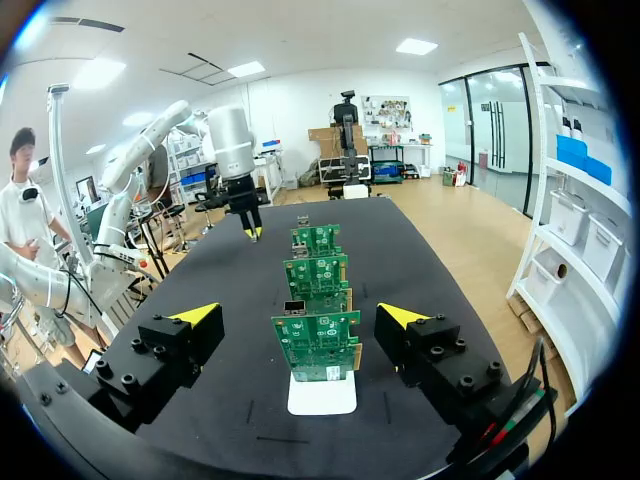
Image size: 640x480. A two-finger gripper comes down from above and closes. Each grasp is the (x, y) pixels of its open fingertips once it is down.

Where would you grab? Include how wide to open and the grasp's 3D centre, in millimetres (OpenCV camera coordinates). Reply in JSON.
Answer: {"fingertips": [[270, 330], [366, 330]], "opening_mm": 77, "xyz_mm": [8, 78, 153]}

